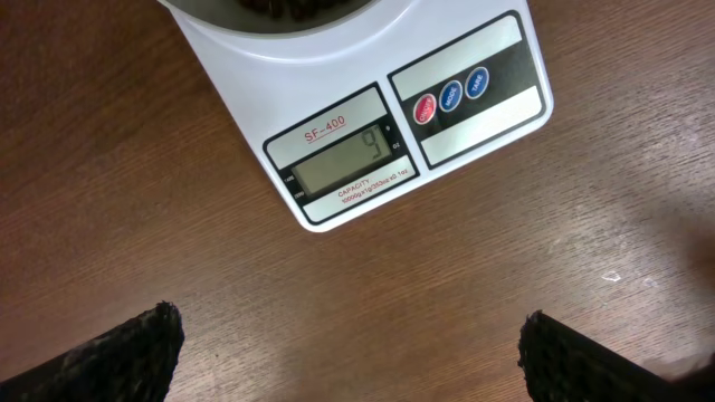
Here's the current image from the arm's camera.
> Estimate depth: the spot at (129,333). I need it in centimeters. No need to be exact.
The camera is 8 cm from the spot at (129,333).
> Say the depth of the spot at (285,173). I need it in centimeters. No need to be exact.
That's 20 cm.
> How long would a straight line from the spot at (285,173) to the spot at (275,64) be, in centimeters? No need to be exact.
Somewhere around 6 cm.
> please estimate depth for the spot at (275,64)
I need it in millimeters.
Roughly 176 mm from the viewpoint.
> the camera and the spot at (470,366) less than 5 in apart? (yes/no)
no
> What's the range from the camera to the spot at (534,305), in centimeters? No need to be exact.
Somewhere near 24 cm.
